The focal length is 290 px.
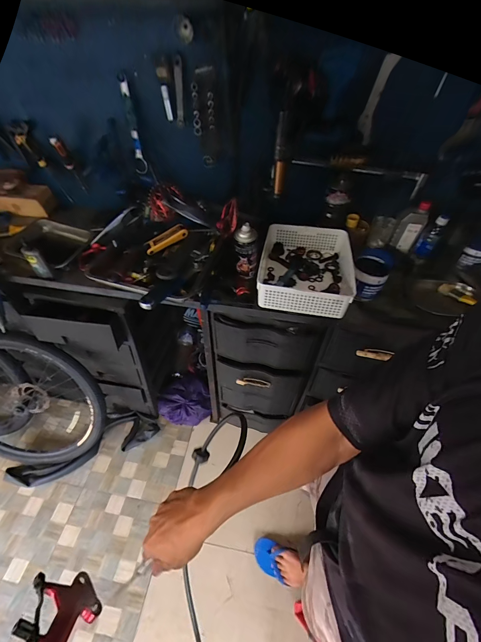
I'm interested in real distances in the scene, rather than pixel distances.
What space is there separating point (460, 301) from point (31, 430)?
1.836 m

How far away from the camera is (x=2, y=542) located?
46.00 inches

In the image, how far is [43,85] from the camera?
85.6 centimetres

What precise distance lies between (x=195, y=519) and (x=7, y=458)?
1.375m

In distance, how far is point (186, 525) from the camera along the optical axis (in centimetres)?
39.7

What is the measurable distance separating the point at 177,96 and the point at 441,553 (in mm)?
1055

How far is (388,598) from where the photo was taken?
0.928ft

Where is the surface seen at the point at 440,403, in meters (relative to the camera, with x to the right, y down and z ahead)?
(0.175, 0.073, 0.258)

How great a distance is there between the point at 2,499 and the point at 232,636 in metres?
1.065

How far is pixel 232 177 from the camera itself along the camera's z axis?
890mm

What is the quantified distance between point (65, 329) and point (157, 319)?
1.760 feet

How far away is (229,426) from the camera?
1.428 meters

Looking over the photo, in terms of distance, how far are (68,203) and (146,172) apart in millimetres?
367

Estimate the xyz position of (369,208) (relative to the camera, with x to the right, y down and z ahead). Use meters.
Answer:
(0.410, -0.358, 0.937)

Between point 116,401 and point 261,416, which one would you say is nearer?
point 261,416

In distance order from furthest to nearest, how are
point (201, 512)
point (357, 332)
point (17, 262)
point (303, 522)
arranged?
point (303, 522) → point (17, 262) → point (357, 332) → point (201, 512)

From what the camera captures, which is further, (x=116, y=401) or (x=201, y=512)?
(x=116, y=401)

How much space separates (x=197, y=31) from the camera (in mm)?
709

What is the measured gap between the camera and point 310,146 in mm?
743

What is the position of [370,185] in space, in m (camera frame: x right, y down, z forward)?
(0.396, -0.412, 0.894)

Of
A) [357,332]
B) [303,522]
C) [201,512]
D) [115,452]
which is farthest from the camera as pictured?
[115,452]

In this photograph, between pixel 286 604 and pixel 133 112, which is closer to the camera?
pixel 133 112

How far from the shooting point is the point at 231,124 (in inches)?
30.69
